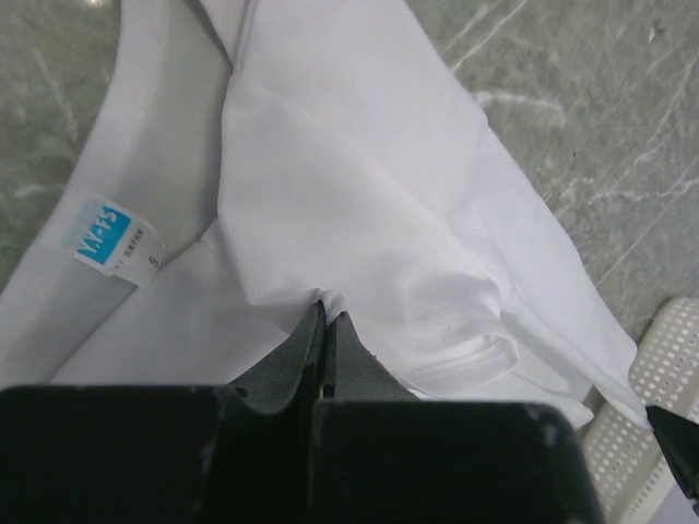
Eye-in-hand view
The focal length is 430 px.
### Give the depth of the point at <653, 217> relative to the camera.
44.5 cm

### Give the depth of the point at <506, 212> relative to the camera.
28.0 cm

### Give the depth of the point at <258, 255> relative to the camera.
18.5 cm

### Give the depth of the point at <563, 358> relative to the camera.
37.0 cm

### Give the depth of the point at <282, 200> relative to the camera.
18.2 cm

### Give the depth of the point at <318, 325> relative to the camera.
11.9 cm

